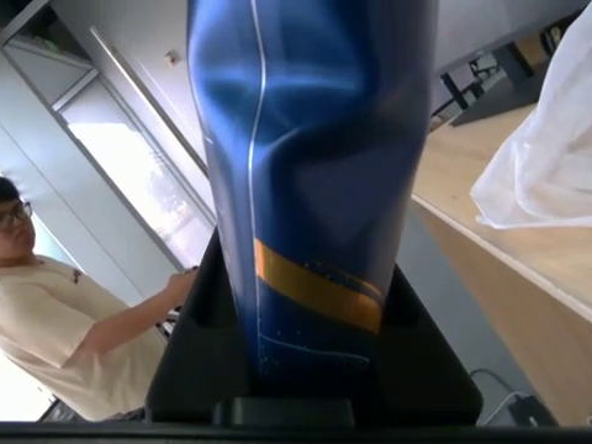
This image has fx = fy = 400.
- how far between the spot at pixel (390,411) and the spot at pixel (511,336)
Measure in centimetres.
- 127.5 cm
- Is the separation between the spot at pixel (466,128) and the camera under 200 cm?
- yes
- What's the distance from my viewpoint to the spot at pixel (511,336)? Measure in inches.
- 46.0 in
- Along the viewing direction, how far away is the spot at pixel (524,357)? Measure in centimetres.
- 118.2 cm
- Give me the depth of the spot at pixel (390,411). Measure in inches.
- 2.6 in
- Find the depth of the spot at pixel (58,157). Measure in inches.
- 108.3 in
